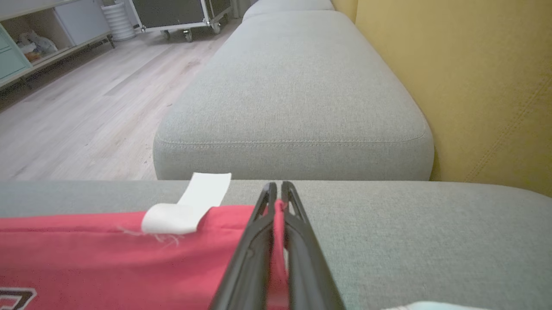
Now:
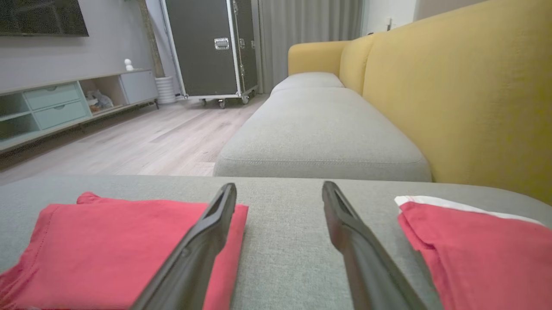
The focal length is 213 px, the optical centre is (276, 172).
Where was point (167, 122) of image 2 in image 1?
[124, 66]
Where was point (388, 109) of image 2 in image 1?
[386, 45]
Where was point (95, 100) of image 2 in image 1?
[32, 44]
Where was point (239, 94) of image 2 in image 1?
[207, 22]
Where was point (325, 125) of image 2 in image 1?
[299, 79]
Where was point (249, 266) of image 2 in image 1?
out of view
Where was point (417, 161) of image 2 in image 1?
[419, 136]
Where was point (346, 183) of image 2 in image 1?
[313, 202]
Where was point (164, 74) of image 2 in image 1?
[113, 1]
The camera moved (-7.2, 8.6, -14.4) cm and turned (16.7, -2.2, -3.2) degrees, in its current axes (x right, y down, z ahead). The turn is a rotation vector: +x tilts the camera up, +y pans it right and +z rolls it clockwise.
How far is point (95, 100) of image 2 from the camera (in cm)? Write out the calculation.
In image 1: (32, 44)
Lens distortion: too large to triangulate
Depth by eye: about 208.3 cm
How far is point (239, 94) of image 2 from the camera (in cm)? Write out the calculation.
In image 1: (207, 22)
Lens distortion: small
Corrected for the turn = (207, 22) rotated by (-16.7, 2.2, 3.2) degrees = (230, 99)
Disparity in x = 230 - 239 = -9 px, too small to triangulate
Depth by eye: about 247.4 cm
